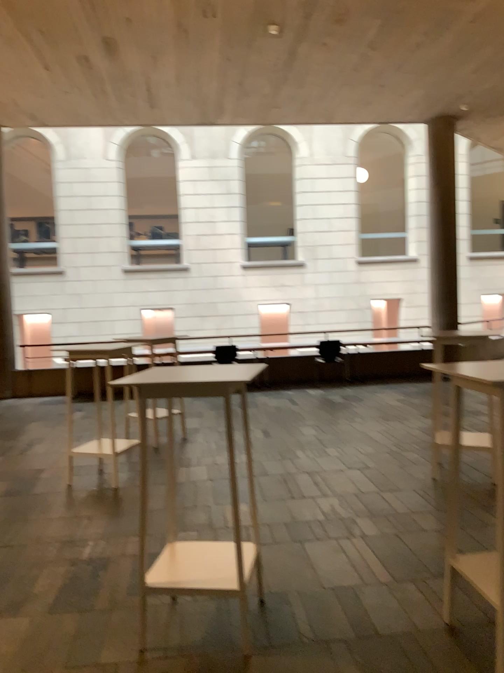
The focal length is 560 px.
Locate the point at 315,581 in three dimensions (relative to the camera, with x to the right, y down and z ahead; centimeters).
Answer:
(33, 131, 298)

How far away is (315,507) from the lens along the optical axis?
13.2 ft

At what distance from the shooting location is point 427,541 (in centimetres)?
341

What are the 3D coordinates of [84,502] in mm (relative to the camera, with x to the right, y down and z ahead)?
(-1286, 1273, 4262)

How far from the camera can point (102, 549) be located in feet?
11.3

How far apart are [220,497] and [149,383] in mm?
2186

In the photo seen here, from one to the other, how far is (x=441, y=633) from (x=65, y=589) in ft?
6.23

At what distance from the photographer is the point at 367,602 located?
2756mm

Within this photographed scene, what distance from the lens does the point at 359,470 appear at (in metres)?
4.75

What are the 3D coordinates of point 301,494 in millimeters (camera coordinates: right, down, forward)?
(373, 1218, 4277)

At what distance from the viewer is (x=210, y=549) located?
2727mm

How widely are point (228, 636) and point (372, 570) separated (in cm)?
96

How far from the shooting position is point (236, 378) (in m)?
2.44

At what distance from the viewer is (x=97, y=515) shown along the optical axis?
13.1ft

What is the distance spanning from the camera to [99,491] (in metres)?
4.48
